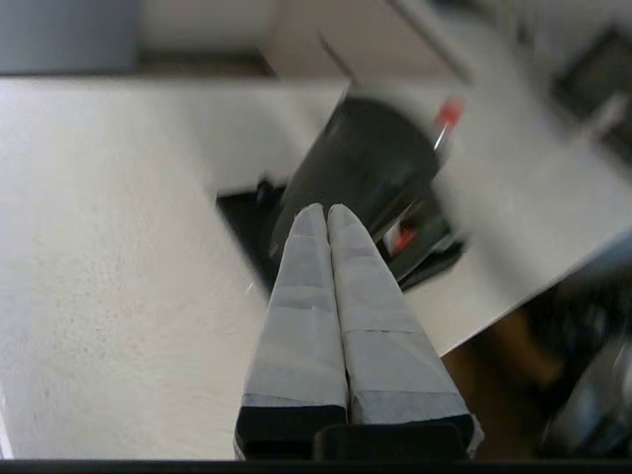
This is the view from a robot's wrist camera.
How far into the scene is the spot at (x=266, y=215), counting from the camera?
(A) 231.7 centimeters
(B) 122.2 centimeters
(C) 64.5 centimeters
(C)
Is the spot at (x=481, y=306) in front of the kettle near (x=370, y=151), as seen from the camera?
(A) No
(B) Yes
(A)
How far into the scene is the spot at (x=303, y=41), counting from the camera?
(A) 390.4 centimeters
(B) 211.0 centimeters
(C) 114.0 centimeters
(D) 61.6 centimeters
(B)
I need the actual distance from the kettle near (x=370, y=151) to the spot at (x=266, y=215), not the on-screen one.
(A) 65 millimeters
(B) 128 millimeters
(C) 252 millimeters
(C)
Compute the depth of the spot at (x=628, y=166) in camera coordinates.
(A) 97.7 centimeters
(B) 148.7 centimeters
(B)
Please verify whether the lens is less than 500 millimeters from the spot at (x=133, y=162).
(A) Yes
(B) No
(B)
